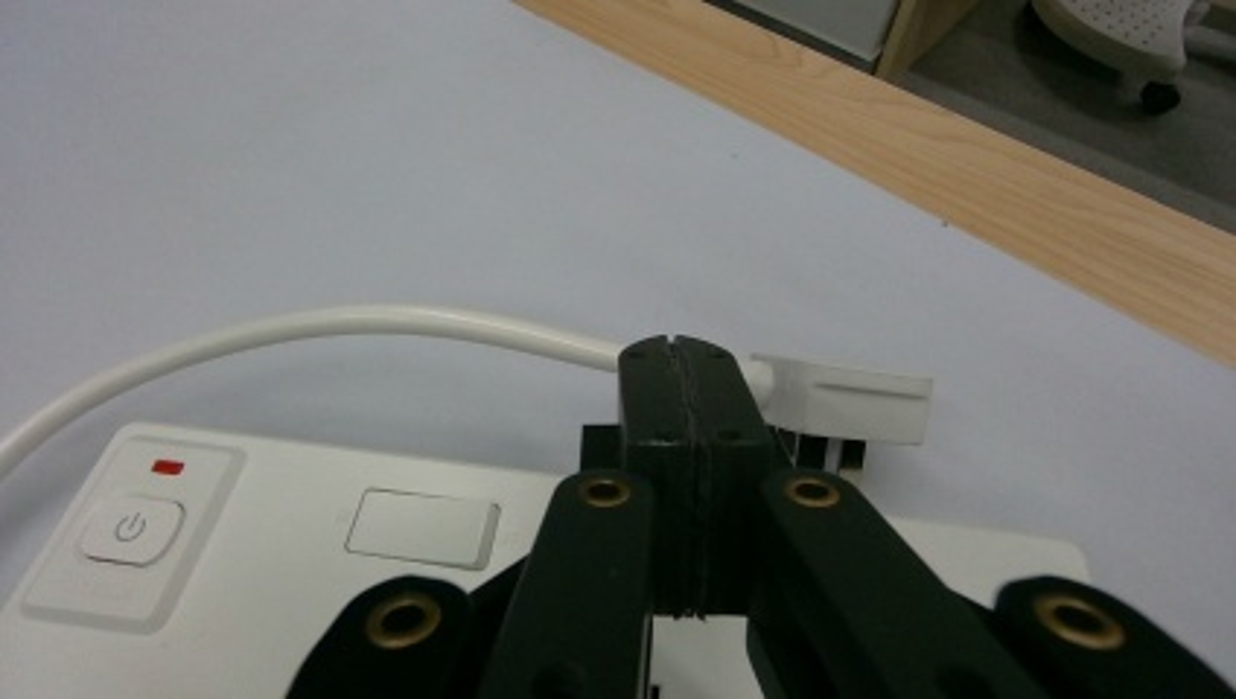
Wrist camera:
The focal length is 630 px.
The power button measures 1.8 cm across.
